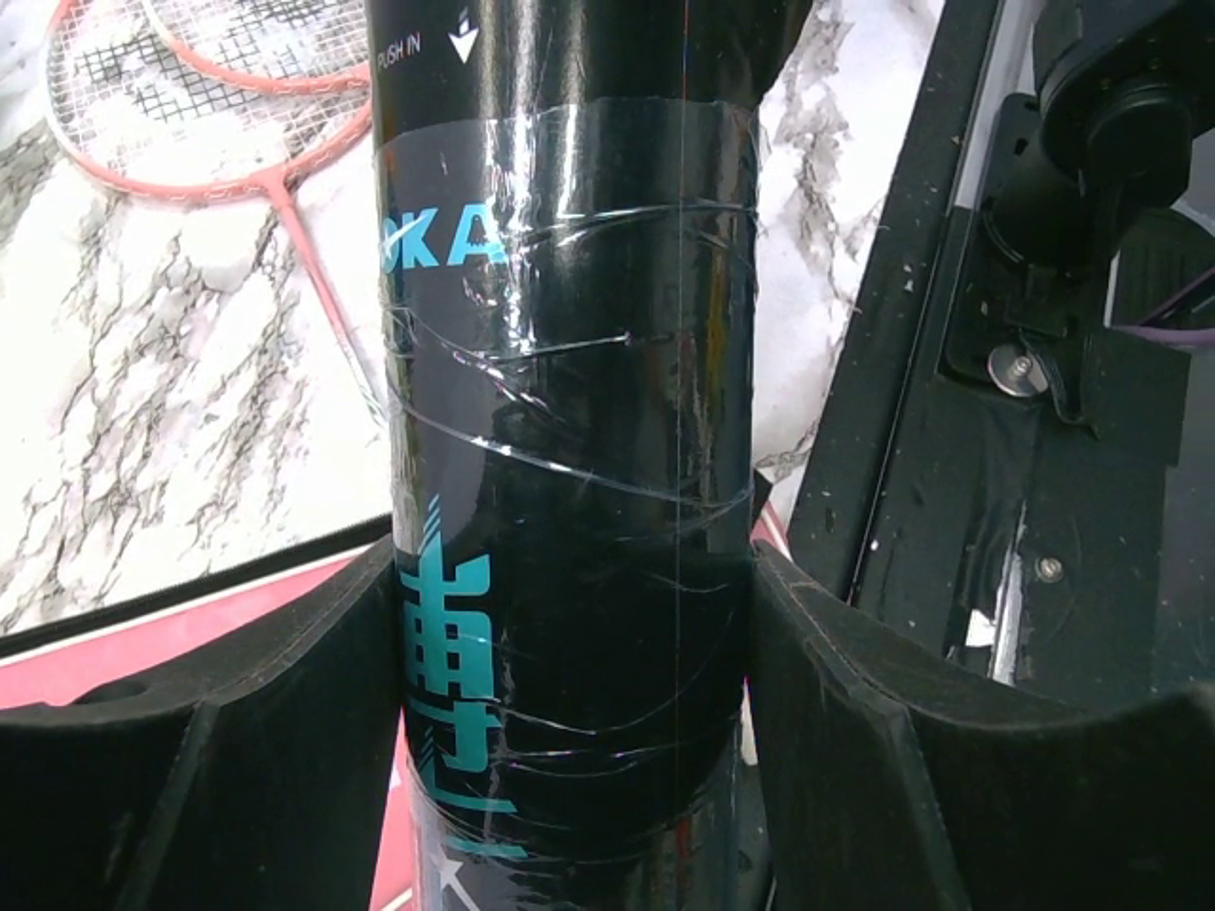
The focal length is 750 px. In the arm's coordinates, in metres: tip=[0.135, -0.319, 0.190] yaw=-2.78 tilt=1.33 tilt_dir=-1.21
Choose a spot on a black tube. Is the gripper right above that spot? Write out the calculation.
Black tube: at (566, 166)
Going straight down, the gripper lands at: (580, 558)
Offset right in the picture: about 0.001 m
Offset up in the picture: about 0.028 m
Picture right, in the arm's axes = (cos(yaw), sin(yaw)) = (cos(-2.78), sin(-2.78)) = (-0.935, -0.354)
Picture up, in the arm's axes = (-sin(yaw), cos(yaw)) = (0.354, -0.935)
Move = offset right * picture right + offset up * picture up = 0.001 * (-0.935, -0.354) + 0.028 * (0.354, -0.935) = (0.009, -0.027) m
Target = tip + move = (0.135, -0.319) + (0.009, -0.027) = (0.144, -0.346) m
Distance to move = sqrt(0.009^2 + (-0.027)^2) = 0.028 m
Lined up (within 0.02 m)? 0.028 >= 0.02, so no
